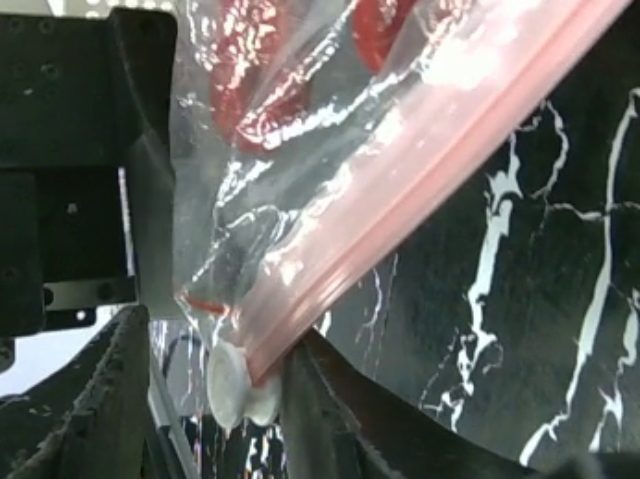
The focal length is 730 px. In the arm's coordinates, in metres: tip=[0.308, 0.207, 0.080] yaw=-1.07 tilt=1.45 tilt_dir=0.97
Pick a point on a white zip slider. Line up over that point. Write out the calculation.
White zip slider: at (235, 387)
Spot straight below the gripper: (505, 330)
Gap right in the image ≈ 0.010 m (measured parallel to the ground, though from here the point appears left of the landing spot)
Gap up in the image ≈ -0.012 m
Image right, in the arm's axes = (cos(yaw), sin(yaw)) = (cos(-1.07), sin(-1.07)) = (0.480, -0.877)
Image up, in the arm's axes = (-sin(yaw), cos(yaw)) = (0.877, 0.480)
Move = gap right × image right + gap up × image up = 0.010 × (0.480, -0.877) + (-0.012) × (0.877, 0.480) = (-0.006, -0.015) m
Target = tip + move = (0.308, 0.207) + (-0.006, -0.015) = (0.302, 0.192) m
Distance to move = √((-0.006)² + (-0.015)²) = 0.016 m
Lined up to begin with (within 0.02 m)? 0.016 < 0.02, so yes
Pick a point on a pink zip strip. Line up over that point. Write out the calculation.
Pink zip strip: at (541, 21)
Spot straight below the gripper: (505, 330)
Gap right in the image ≈ 0.072 m
Gap up in the image ≈ 0.035 m
Image right, in the arm's axes = (cos(yaw), sin(yaw)) = (cos(-1.07), sin(-1.07)) = (0.480, -0.877)
Image up, in the arm's axes = (-sin(yaw), cos(yaw)) = (0.877, 0.480)
Move = gap right × image right + gap up × image up = 0.072 × (0.480, -0.877) + 0.035 × (0.877, 0.480) = (0.065, -0.046) m
Target = tip + move = (0.308, 0.207) + (0.065, -0.046) = (0.373, 0.161) m
Distance to move = √(0.065² + (-0.046)²) = 0.080 m
Lined up to begin with (within 0.02 m)? 0.080 ≥ 0.02, so no
